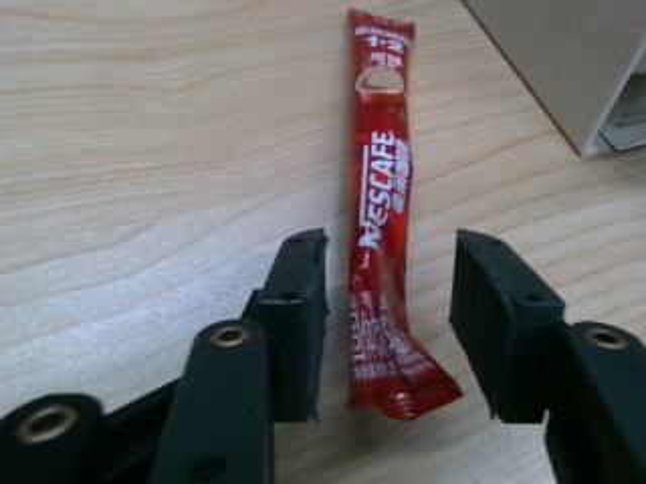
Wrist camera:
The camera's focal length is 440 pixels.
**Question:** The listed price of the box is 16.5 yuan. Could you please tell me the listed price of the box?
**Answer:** It is 16.5 yuan.

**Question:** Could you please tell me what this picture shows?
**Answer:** The picture shows a red Nescafé stick packet lying on a light wood-grain surface between the two black jaws of a gripper.

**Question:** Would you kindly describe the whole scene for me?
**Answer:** A slim red packet with white lettering lies on a pale surface with a wood-grain pattern. Two black gripper jaws reach in from the bottom of the view, one on either side of the packet. Part of a light beige or grey object can be seen in the upper right corner.

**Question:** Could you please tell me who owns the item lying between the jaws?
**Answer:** I'm sorry, but I can't tell who owns it from the photo.

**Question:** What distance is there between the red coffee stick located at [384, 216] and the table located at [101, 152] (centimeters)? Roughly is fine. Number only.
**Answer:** 8

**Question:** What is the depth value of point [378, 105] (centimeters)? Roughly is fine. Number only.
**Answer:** 13

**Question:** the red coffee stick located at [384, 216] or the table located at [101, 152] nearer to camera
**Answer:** red coffee stick

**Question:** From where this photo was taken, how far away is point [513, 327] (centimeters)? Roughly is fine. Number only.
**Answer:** 7

